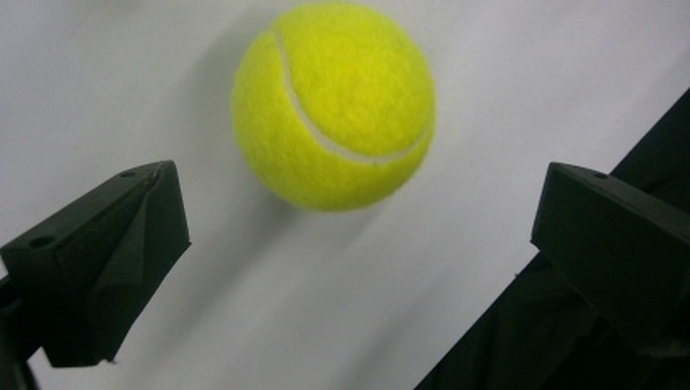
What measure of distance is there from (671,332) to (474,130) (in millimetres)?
123

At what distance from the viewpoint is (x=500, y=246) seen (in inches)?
7.58

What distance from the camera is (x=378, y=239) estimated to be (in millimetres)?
174

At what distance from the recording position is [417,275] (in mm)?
184

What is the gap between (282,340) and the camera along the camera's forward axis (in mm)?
174

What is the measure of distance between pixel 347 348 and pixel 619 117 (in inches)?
7.61

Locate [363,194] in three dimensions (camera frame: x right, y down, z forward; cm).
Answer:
(0.6, 0.0, 10.9)

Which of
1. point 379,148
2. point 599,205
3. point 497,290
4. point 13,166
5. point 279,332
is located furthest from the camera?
point 497,290

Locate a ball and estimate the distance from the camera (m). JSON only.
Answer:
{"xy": [332, 106], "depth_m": 0.091}

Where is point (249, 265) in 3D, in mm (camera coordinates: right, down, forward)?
(-43, 32, 161)

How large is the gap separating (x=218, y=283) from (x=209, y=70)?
91mm

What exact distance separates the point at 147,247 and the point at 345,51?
0.216 ft

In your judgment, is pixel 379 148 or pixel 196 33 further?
pixel 196 33

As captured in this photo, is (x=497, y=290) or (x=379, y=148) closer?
(x=379, y=148)

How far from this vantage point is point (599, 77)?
0.183 meters

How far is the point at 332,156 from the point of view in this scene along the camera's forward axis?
0.097 meters

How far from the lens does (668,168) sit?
10.46 inches

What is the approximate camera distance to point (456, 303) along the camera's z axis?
19.4cm
